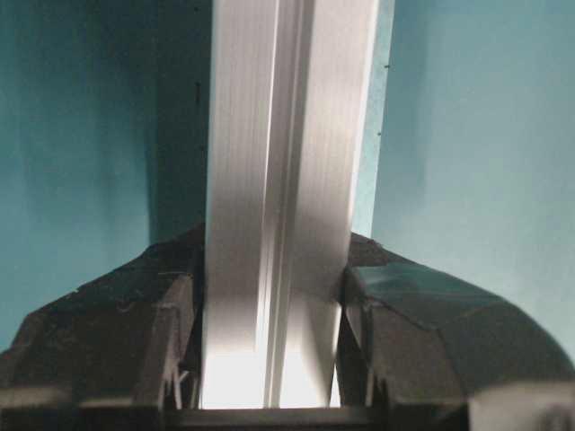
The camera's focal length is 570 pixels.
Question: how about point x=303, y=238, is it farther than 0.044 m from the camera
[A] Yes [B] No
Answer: [A] Yes

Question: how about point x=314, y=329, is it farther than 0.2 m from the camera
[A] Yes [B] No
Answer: [B] No

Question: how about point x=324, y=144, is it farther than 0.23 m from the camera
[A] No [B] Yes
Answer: [A] No

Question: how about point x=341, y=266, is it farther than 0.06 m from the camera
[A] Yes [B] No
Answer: [A] Yes

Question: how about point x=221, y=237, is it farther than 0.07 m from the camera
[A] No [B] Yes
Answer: [B] Yes

